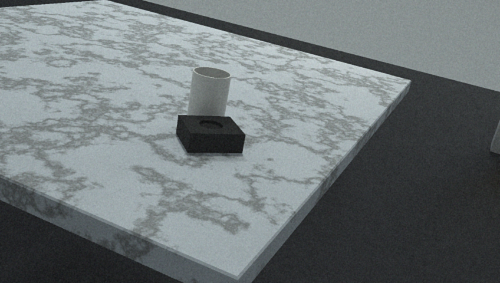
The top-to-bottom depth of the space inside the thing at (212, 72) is 3 in.
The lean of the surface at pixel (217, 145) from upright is 0 deg.
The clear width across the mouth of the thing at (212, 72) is 2 in.
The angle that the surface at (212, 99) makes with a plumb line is 0 deg.
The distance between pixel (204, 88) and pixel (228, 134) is 3 in.
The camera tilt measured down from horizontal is 22 deg.
